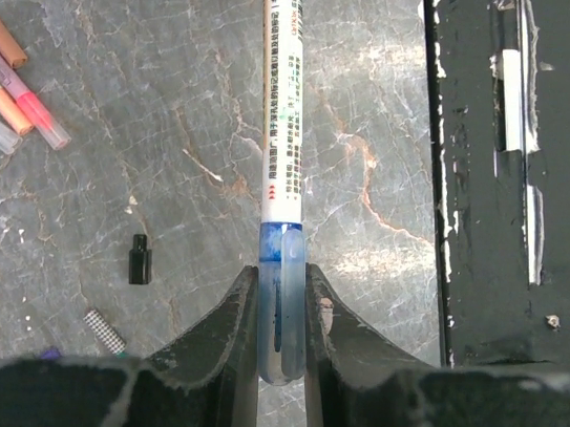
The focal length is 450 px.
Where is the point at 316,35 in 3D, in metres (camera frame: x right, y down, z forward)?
(0.021, -0.120, 0.306)

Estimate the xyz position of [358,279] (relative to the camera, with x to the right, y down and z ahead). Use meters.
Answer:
(0.052, 0.047, 0.323)

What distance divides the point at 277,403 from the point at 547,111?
0.929ft

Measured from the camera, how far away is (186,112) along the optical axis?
0.306 meters

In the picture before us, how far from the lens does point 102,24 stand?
0.977 ft

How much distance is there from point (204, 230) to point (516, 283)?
0.228 metres

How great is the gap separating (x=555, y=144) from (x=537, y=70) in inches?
2.08

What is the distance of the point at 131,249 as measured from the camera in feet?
1.020

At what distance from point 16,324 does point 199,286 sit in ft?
0.426

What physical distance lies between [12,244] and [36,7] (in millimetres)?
158

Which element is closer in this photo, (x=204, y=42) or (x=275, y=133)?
(x=275, y=133)

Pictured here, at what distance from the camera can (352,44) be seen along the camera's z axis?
1.010 ft

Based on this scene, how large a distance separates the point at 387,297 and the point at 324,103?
14.4 cm

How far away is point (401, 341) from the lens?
32.9cm

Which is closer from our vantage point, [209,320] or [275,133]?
[209,320]

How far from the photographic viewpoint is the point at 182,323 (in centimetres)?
31.9

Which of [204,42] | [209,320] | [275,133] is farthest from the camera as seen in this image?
[204,42]

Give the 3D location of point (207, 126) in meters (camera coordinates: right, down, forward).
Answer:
(-0.053, -0.059, 0.308)

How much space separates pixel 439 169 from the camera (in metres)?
0.321

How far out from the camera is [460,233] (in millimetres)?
324

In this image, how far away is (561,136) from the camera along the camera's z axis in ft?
1.045

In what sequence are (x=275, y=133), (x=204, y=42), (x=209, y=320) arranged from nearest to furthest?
(x=209, y=320) → (x=275, y=133) → (x=204, y=42)

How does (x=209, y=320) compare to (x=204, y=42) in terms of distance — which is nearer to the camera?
(x=209, y=320)
